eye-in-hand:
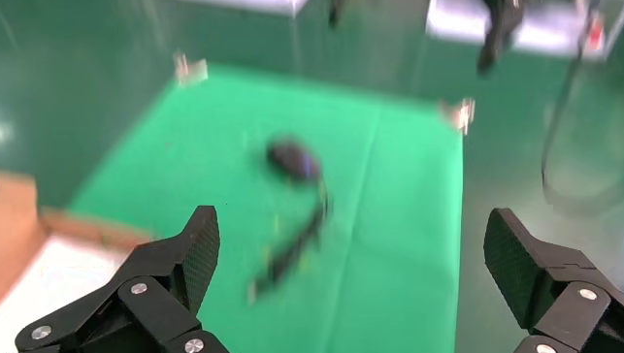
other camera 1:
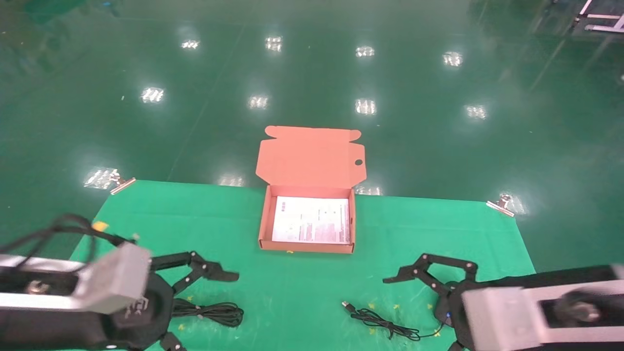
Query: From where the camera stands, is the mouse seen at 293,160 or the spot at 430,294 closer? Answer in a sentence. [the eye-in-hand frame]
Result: Pretty sure it's the spot at 430,294.
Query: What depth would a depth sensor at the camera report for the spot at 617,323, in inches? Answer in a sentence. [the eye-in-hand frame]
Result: I'd say 3.8 in.
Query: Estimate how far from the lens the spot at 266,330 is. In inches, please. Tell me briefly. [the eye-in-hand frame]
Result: 16.8 in, roughly.
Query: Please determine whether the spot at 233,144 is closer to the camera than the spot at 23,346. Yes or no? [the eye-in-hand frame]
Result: No
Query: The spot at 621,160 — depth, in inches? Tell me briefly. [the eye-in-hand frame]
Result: Around 21.9 in.
